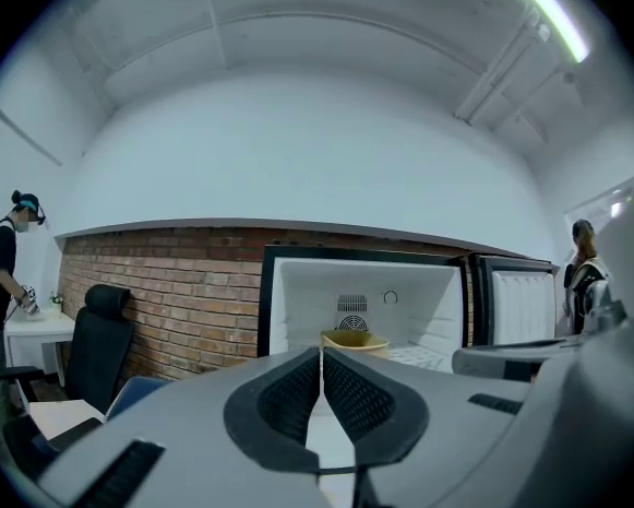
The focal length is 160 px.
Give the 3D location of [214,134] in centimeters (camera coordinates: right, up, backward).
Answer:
(-58.3, 69.0, -74.6)

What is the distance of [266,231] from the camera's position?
2.531 ft

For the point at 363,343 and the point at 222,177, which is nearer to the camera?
the point at 363,343

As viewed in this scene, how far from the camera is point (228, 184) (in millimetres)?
663

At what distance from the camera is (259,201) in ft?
2.136

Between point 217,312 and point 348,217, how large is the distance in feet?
2.342

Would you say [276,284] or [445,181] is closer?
[276,284]

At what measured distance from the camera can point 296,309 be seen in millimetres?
471

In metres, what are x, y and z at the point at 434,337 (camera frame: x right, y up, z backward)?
(0.298, -0.206, -0.332)

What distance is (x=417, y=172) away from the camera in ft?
2.561

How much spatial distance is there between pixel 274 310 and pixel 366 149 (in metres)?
0.900

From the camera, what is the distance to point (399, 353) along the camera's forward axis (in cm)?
35.3

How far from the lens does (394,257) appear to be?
0.977 feet

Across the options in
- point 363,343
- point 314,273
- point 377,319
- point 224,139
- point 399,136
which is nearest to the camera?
point 314,273

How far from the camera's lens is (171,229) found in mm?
734

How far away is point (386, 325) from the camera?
1.524 feet

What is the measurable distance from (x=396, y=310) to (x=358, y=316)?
128mm

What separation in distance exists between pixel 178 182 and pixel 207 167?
171 millimetres

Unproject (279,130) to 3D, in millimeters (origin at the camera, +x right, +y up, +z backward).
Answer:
(-200, 673, -775)

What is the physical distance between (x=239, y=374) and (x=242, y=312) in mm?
699

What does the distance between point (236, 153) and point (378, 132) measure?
2.638ft

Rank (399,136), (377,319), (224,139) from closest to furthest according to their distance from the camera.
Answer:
(377,319)
(224,139)
(399,136)
